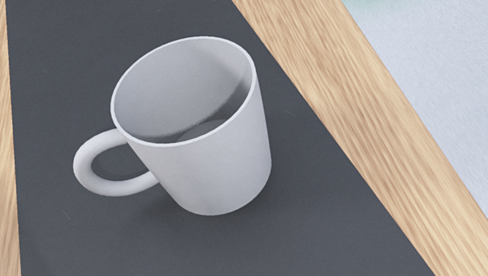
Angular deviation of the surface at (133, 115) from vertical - 2°
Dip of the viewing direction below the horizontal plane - 50°
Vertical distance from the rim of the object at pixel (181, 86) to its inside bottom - 73mm
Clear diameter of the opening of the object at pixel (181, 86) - 81mm
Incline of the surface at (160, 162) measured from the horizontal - 88°
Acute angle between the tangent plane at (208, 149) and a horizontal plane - 89°
